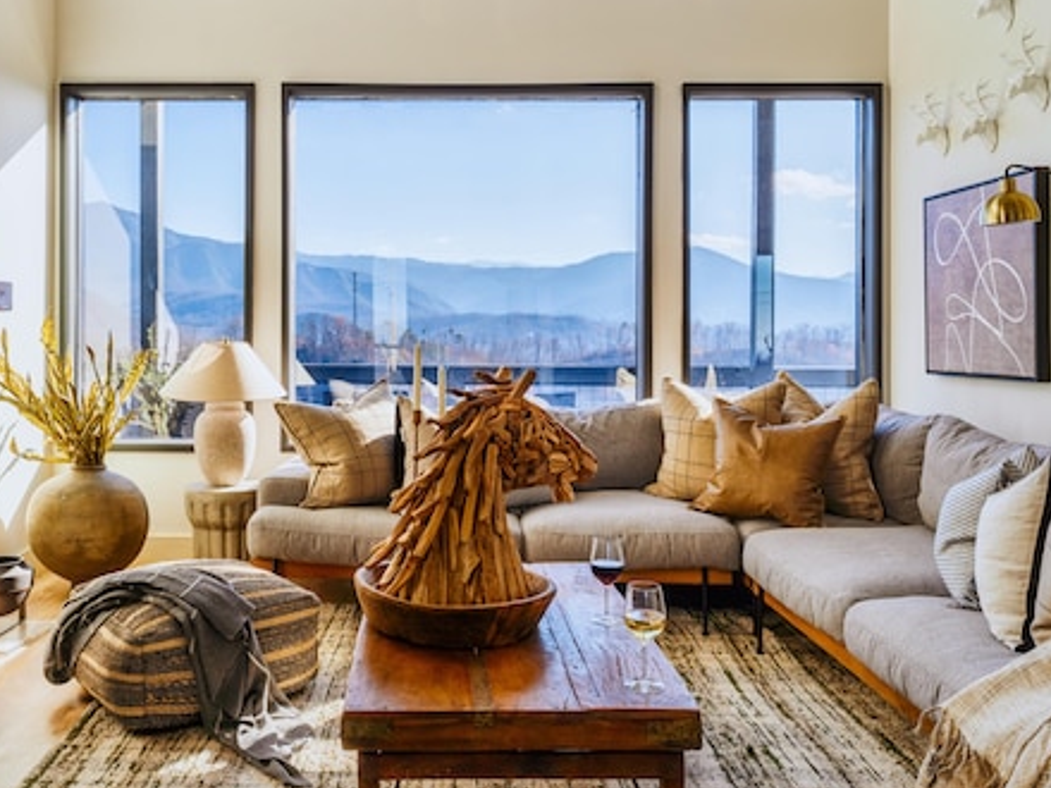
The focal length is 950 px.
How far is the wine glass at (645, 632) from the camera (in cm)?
191.9
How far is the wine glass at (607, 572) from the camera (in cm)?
210.4
